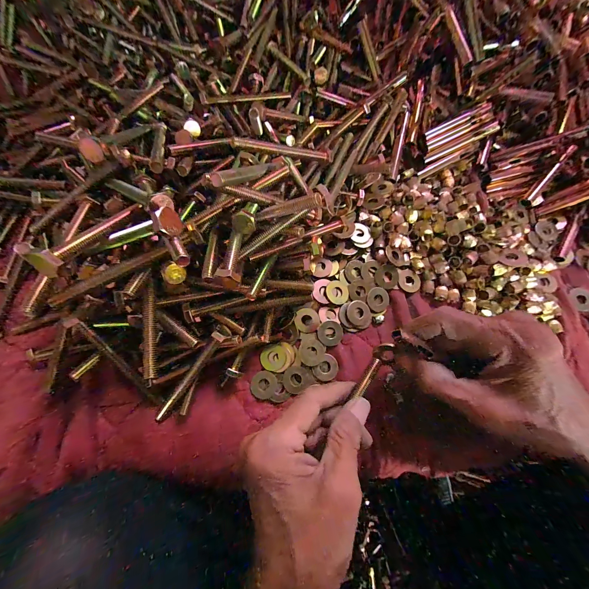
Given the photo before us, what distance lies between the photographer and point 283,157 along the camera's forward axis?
9.47 inches

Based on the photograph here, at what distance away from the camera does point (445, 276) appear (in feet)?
0.914

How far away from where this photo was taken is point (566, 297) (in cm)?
27.4

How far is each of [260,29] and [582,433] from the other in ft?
1.637

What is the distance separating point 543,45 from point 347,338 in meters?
0.366

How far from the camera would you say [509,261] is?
10.27 inches

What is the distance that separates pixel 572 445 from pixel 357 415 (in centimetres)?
12.5

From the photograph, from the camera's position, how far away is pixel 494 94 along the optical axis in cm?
29.8

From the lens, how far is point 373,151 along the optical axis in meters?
0.312

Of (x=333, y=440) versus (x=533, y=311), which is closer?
(x=333, y=440)

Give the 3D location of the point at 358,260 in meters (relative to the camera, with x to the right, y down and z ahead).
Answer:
(0.068, -0.036, 0.281)

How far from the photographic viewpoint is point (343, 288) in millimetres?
266

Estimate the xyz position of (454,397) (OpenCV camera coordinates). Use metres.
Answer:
(0.104, 0.067, 0.173)

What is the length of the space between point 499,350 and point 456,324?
0.027 m

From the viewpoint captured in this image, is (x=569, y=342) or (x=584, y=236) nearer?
(x=569, y=342)

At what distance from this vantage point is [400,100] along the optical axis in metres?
0.295

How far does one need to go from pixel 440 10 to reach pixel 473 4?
1.17 inches

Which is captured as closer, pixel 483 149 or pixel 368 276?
pixel 368 276

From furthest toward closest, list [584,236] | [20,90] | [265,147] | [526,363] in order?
[20,90] → [584,236] → [265,147] → [526,363]

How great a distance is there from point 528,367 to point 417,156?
0.258 m

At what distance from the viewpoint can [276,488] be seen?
14.8 cm

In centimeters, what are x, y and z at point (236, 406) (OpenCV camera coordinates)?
(-5.3, 10.2, 24.3)

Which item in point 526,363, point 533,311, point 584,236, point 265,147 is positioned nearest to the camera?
point 526,363
